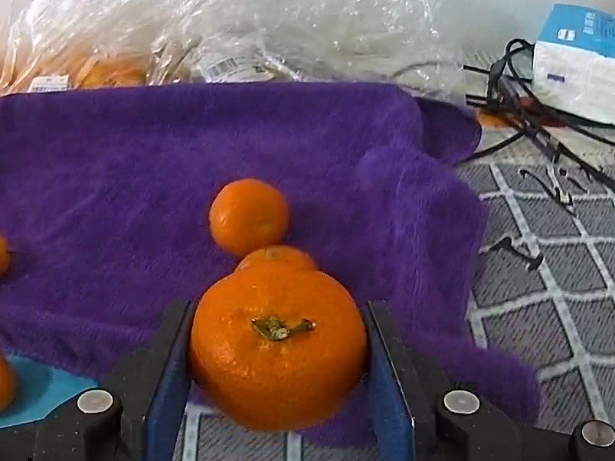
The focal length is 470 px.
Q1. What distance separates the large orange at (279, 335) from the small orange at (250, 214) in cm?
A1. About 13.9 cm.

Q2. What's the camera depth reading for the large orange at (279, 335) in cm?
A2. The large orange at (279, 335) sits about 9.3 cm away.

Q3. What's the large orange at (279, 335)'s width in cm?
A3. Something like 3.8 cm.

